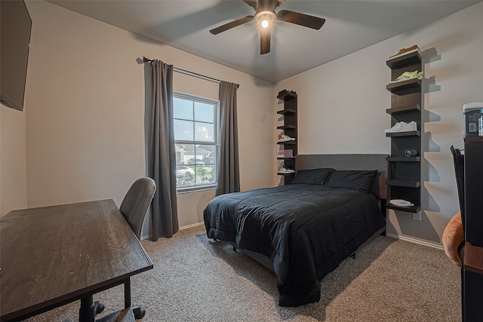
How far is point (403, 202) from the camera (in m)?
2.488
